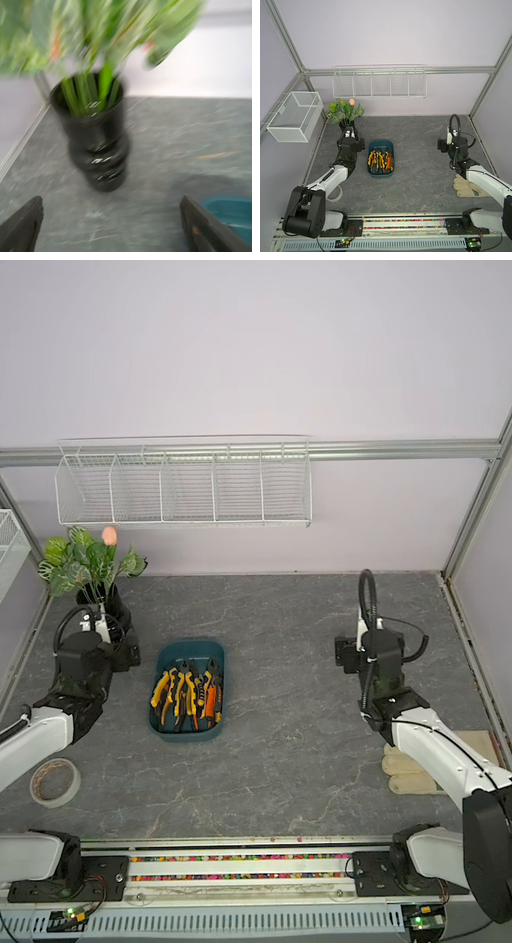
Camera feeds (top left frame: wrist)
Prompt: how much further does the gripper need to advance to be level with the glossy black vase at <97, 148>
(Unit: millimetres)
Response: 90

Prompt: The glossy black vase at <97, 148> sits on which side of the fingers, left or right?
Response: left

